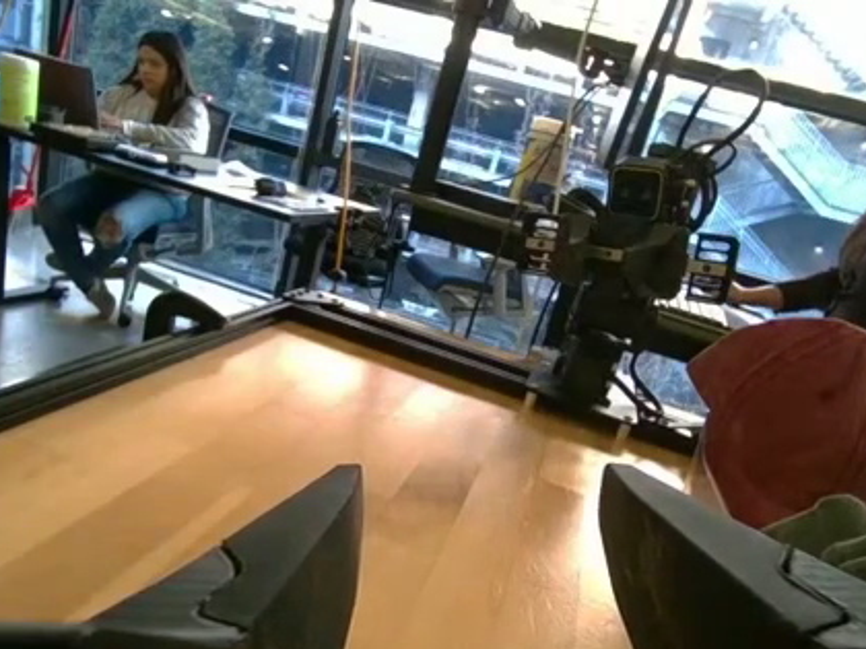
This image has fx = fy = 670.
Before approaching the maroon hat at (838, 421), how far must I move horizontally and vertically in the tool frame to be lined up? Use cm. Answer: 26.3 cm right and 12.2 cm down.
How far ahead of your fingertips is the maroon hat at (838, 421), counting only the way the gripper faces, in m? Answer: 0.308 m.
